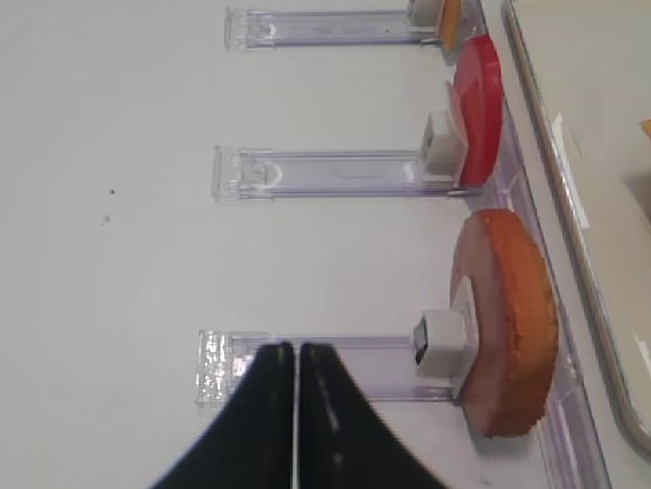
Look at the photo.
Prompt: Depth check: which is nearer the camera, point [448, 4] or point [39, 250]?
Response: point [39, 250]

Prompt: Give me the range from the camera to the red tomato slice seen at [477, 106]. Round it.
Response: 35 cm

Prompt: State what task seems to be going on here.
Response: The robot seems to be picking up or placing toy food pieces held in clear plastic racks.

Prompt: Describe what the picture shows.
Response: Dark gripper fingers reach over a white surface with clear plastic racks holding upright toy food-like pieces, including a red one and a thick brown-orange one, each with a white block attached.

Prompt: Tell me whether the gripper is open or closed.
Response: The gripper looks closed or nearly closed, with its two dark fingers side by side.

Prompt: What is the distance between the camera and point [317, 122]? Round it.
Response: 43 cm

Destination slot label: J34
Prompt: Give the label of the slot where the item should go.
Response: Slot J34

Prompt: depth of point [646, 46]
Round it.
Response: 45 cm

